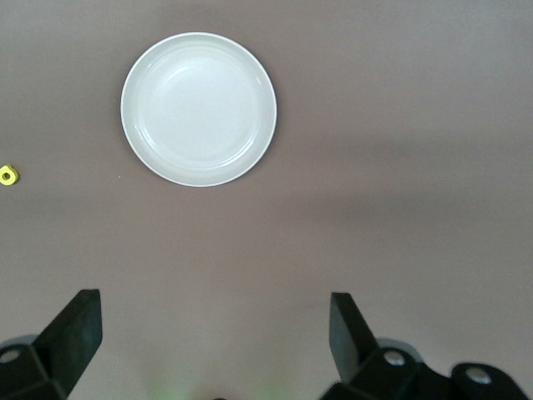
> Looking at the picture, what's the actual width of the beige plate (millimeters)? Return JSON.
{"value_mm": 200}
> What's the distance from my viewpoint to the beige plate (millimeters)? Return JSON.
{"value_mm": 517}
